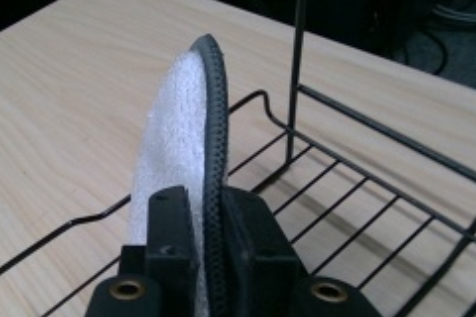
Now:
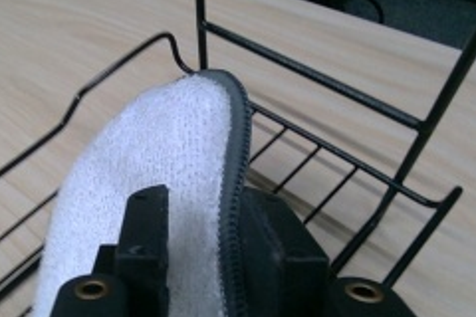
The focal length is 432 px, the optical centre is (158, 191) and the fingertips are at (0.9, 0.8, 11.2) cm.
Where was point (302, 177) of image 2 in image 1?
[381, 223]
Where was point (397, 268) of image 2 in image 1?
[471, 311]
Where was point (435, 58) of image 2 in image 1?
out of view
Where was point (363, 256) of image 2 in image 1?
[438, 298]
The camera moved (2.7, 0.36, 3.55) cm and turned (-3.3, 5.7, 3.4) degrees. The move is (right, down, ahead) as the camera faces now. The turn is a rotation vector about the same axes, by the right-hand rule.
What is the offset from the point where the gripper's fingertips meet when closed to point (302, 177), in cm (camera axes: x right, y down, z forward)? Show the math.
In image 1: (381, 223)
Lens distortion: small
With the camera's turn undone = (381, 223) rotated by (3.3, -5.7, -3.4) degrees = (329, 186)
Shift in x = 329 - 302 = 27 px
Pixels from centre = 329 - 158 = 171 px
Depth = (focal length · move right - pixels from centre · move ahead) / shift = (432 · 2.7 - 171 · 3.55) / 27 = (1166.4 - 607.05) / 27 = 559.35 / 27 = 20.7 cm
Right of the camera = (x - centre x) · depth / focal length = (302 - 158) · 20.7 / 432 = 6.9 cm
Down from the camera = (y - centre y) · depth / focal length = (177 - 191) · 20.7 / 432 = -0.7 cm
Offset = (right, down, depth) - fingertips = (6.9, -0.7, 20.7) - (0.9, 0.8, 11.2) = (6.0, -1.5, 9.5) cm
Between the fingers? no
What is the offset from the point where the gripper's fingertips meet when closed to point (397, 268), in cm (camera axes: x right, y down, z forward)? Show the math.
In image 1: (471, 311)
Lens distortion: small, but the shift is too small to rely on once the turn is undone
Estimated depth ≈ 12.9 cm
Right of the camera = (x - centre x) · depth / focal length = (397 - 158) · 12.9 / 432 = 7.1 cm
Down from the camera = (y - centre y) · depth / focal length = (268 - 191) · 12.9 / 432 = 2.3 cm
Offset = (right, down, depth) - fingertips = (7.1, 2.3, 12.9) - (0.9, 0.8, 11.2) = (6.2, 1.5, 1.7) cm
Between the fingers? no
